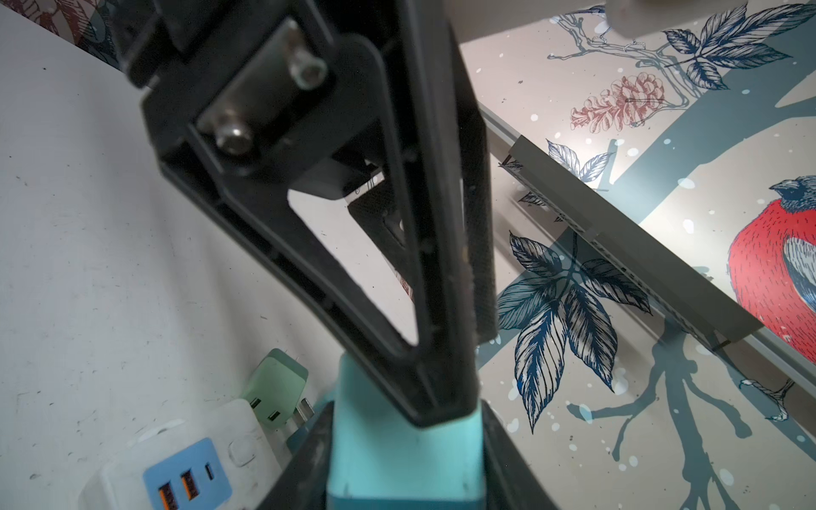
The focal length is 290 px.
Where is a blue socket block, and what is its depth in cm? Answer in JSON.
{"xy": [185, 482], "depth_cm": 15.0}
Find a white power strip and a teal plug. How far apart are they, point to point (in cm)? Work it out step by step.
White power strip: at (205, 464), depth ≈ 16.1 cm
Teal plug: at (276, 385), depth ≈ 24.0 cm
Offset in the image plane ≈ 0.9 cm
Depth offset = 24.0 - 16.1 = 7.9 cm
Total distance = sqrt(offset in the image plane^2 + depth offset^2) = sqrt(0.9^2 + 7.9^2) = 8.0 cm
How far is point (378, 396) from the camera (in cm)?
7.7
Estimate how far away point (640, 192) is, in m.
0.56
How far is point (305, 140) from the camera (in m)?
0.06
